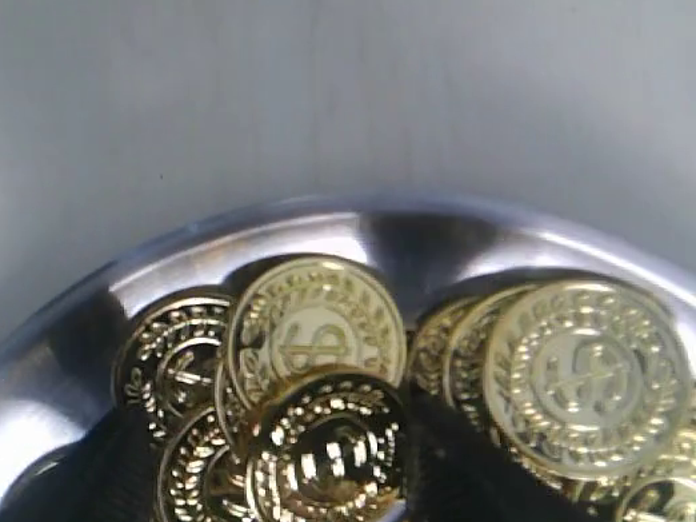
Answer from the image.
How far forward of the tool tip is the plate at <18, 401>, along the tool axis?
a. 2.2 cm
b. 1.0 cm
b. 1.0 cm
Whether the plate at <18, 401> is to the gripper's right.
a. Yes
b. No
b. No
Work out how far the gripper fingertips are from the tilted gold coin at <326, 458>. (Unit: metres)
0.010 m
